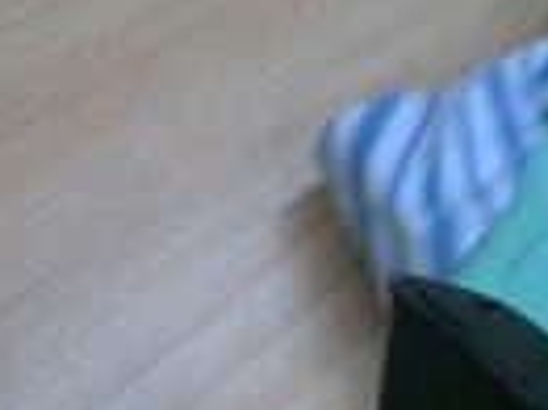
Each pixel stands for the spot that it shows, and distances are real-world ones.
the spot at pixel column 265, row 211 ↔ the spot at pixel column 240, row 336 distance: 1 in
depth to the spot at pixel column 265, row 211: 7 in
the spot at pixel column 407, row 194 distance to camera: 7 in
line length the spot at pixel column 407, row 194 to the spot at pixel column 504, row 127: 1 in
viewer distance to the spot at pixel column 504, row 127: 7 in
